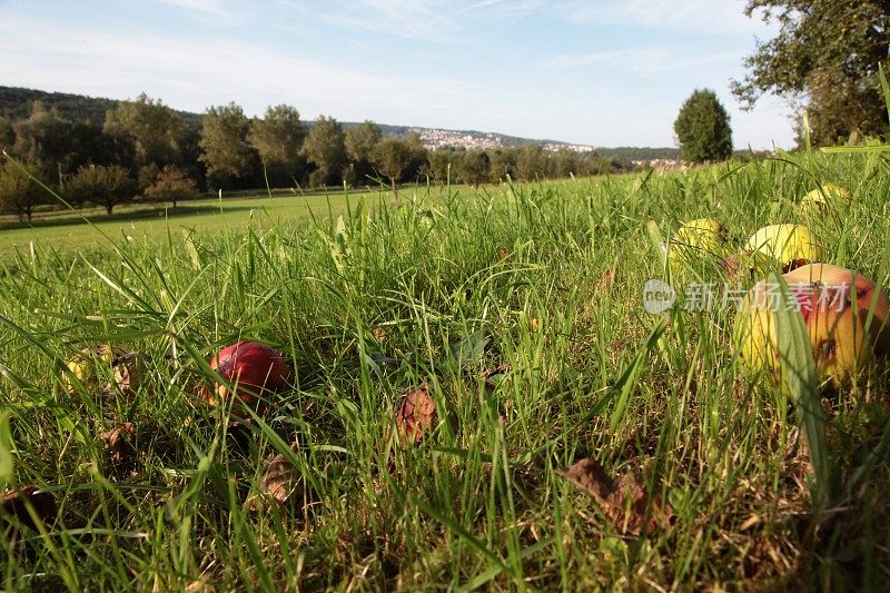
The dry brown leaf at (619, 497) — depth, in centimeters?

39.9 cm.

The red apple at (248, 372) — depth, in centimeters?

58.3 cm.

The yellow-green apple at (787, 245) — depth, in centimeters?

66.6 cm.

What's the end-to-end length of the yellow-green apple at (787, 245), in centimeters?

8.1 cm.

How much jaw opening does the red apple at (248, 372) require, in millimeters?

63 mm.

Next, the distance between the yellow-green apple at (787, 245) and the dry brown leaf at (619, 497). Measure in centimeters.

40.5 cm.

